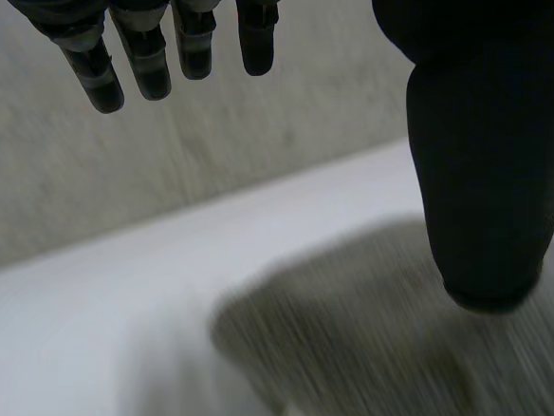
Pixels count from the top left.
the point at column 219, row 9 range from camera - 608 millimeters
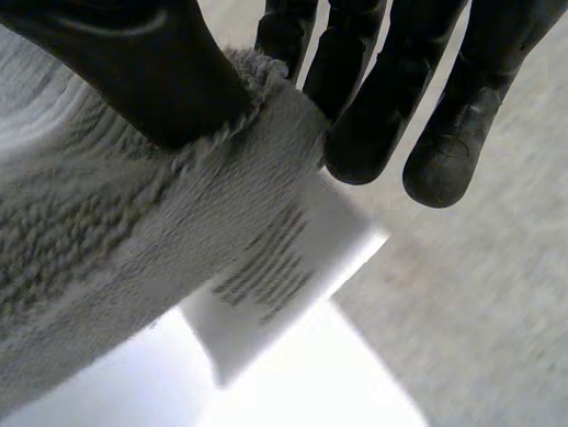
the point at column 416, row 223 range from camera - 631 millimeters
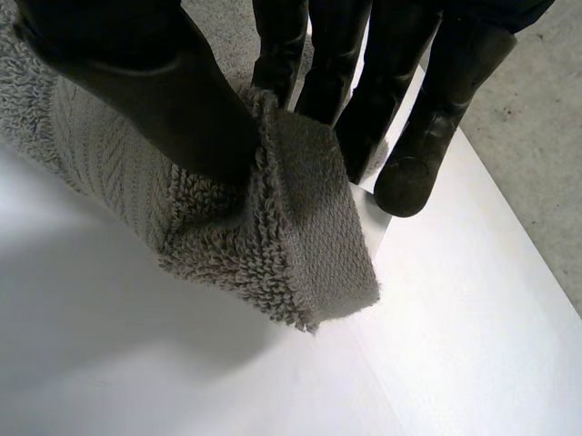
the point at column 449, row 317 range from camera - 315 millimeters
